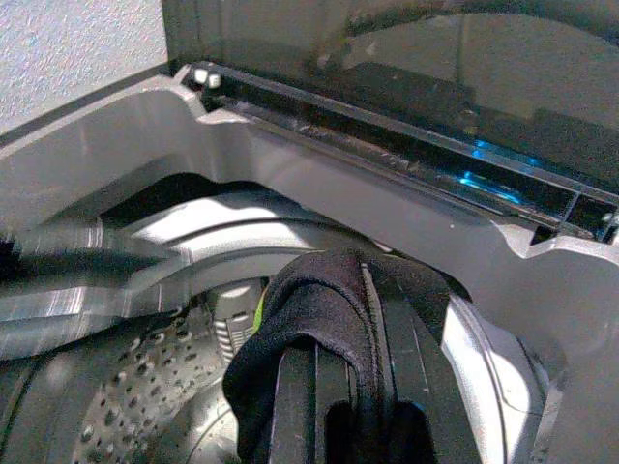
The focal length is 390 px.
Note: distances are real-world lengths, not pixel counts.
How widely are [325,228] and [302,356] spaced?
1.175ft

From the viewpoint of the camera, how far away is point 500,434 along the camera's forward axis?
12.17 inches

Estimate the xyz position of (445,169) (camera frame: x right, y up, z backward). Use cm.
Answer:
(9.6, 4.1, -27.5)

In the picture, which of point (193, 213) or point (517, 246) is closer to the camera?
point (517, 246)

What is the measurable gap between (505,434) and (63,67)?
1.514ft

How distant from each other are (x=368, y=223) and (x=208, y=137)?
0.567 feet

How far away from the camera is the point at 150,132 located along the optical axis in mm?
361

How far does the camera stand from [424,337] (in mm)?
78

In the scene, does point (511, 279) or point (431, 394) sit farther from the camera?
point (511, 279)

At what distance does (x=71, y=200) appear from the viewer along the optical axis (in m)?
0.32

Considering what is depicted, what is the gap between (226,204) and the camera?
430 mm

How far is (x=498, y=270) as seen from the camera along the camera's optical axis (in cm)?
26.6

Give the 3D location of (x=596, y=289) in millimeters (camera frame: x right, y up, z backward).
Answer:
(165, -36, -225)

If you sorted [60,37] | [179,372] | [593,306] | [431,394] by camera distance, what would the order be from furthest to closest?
1. [179,372]
2. [60,37]
3. [593,306]
4. [431,394]

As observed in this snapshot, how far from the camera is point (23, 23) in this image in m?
0.29

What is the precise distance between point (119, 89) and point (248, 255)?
0.679 ft

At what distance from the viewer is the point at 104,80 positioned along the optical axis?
342 mm

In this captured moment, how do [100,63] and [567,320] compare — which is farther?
[100,63]

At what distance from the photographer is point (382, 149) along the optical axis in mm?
299

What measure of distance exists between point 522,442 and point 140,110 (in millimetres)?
419

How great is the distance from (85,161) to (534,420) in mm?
414

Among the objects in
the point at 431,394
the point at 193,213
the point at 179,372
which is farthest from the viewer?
the point at 179,372

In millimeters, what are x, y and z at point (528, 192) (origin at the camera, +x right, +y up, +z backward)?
(139, 22, -247)
